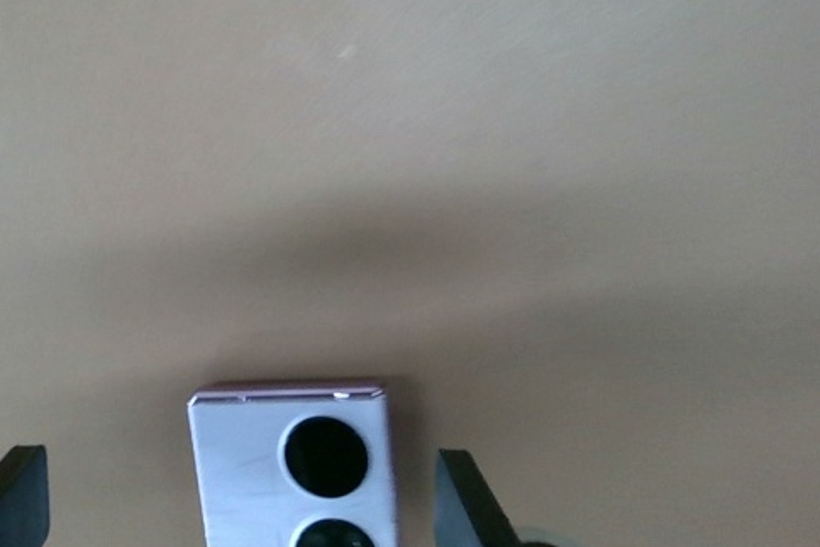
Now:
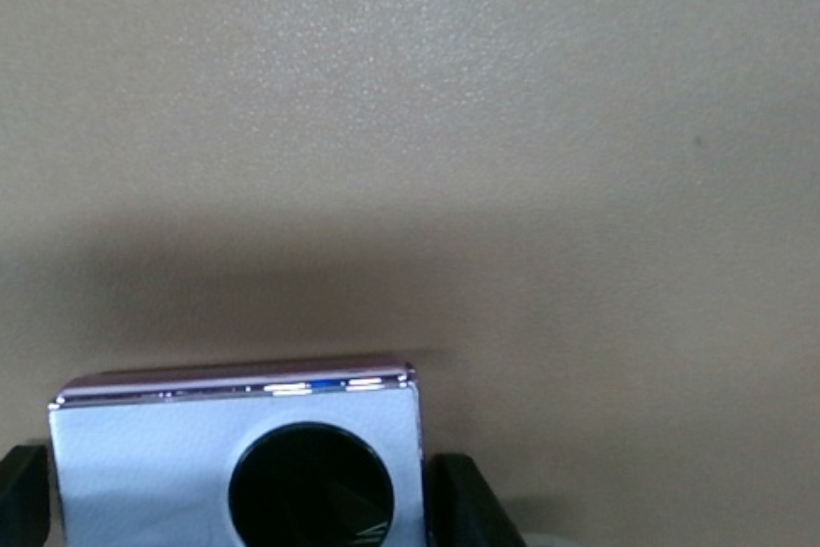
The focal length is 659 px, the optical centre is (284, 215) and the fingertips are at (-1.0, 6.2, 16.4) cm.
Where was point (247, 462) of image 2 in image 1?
[292, 435]
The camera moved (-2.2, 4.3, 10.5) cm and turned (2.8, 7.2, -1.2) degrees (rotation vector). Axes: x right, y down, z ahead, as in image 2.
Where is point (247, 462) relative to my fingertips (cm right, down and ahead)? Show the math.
Match in image 1: (292, 435)
Lens distortion: small
Corrected for the turn = (292, 435) rotated by (-2.8, -7.2, 1.2) degrees = (203, 472)
Parallax in x = 203 - 247 = -44 px
Pixels from centre = 203 - 284 = -81 px
Depth = (focal length * move right - pixels from centre * move ahead) / parallax = (659 * (-2.2) - (-81) * 10.5) / (-44) = (-1449.8 - (-850.5)) / (-44) = -599.3 / (-44) = 13.6 cm
Right of the camera = (x - centre x) * depth / focal length = (247 - 284) * 13.6 / 659 = -0.8 cm
Down from the camera = (y - centre y) * depth / focal length = (462 - 215) * 13.6 / 659 = 5.1 cm
Offset = (right, down, depth) - fingertips = (-0.8, 5.1, 13.6) - (-1.0, 6.2, 16.4) = (0.2, -1.1, -2.8) cm
Between the fingers? maybe
